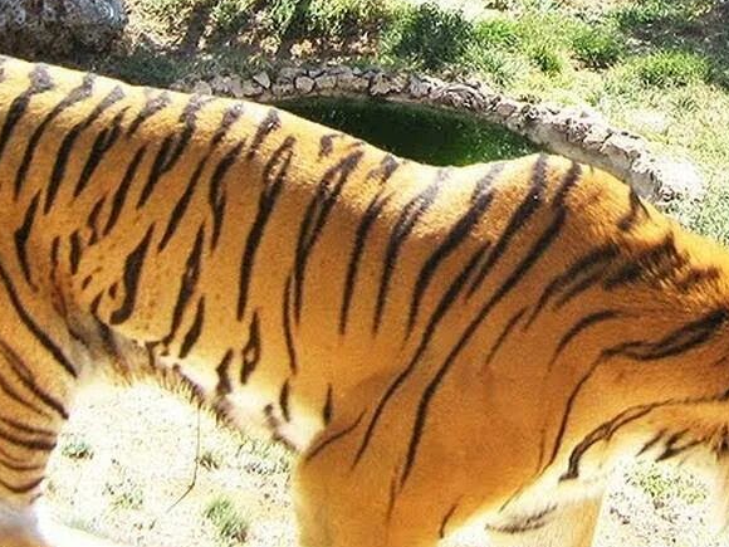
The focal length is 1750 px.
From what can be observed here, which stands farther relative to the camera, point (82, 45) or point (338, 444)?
point (82, 45)

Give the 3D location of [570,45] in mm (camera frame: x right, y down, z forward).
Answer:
(1162, -1285, 9966)

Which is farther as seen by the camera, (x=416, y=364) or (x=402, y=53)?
(x=402, y=53)

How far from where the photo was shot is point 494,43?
9817mm

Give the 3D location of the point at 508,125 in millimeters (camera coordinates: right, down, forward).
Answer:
(737, -759, 9017)

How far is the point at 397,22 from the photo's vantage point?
32.7 ft

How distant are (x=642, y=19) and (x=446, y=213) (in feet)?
24.5

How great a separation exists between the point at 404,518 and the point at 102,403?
3343 millimetres

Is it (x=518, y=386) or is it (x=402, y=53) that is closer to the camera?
(x=518, y=386)

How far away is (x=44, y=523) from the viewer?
3795mm

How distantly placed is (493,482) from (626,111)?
617 centimetres

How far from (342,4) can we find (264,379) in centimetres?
683

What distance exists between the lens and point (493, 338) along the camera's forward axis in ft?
10.7

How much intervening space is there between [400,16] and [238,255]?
6.82m

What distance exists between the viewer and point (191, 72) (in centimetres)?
939

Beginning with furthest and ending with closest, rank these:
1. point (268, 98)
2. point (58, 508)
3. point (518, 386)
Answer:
point (268, 98)
point (58, 508)
point (518, 386)

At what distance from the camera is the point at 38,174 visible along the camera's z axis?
136 inches

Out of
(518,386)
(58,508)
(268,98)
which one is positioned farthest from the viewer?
(268,98)

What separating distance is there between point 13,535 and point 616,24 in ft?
24.2

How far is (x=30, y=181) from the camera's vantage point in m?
3.46

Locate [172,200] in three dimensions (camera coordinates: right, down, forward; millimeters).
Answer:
(-373, -142, 3422)

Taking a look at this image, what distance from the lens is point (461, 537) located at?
5.89m

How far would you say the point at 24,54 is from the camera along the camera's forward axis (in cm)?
937
